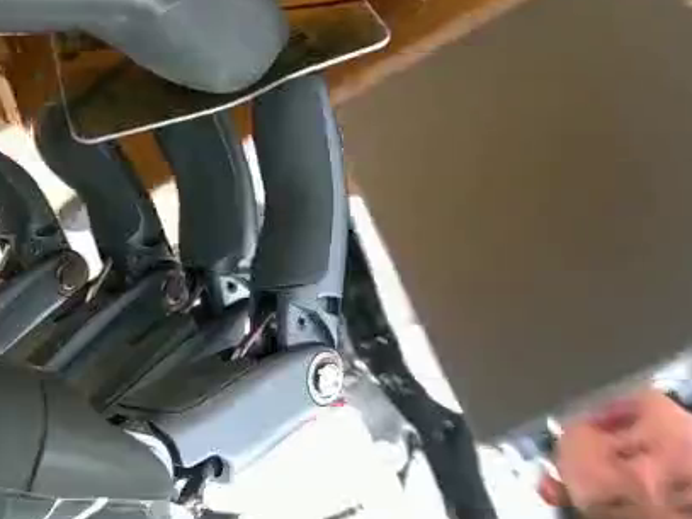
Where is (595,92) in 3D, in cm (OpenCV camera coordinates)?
(9.5, -6.4, 28.8)

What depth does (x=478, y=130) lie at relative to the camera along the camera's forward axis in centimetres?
30.1

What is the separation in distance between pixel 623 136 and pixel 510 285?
69 millimetres

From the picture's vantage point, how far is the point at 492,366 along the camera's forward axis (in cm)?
26.8

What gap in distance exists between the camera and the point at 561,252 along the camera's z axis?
0.894ft

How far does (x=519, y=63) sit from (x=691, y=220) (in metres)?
0.092

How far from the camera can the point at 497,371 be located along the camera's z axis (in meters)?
0.267

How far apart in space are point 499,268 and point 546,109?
0.220 ft

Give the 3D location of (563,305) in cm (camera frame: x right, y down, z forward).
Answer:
(7.5, 1.6, 26.6)

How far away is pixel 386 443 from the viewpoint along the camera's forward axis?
190.5 cm

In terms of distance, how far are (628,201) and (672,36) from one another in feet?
0.226

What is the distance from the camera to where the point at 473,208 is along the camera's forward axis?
0.952 ft

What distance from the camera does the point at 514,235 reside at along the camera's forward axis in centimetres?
28.1

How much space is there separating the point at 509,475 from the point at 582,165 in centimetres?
187.3

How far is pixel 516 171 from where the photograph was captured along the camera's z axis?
0.289 meters

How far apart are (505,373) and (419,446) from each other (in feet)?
5.661

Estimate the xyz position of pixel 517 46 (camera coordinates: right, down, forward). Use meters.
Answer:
(0.070, -0.088, 0.307)

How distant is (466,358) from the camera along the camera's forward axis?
27.2cm
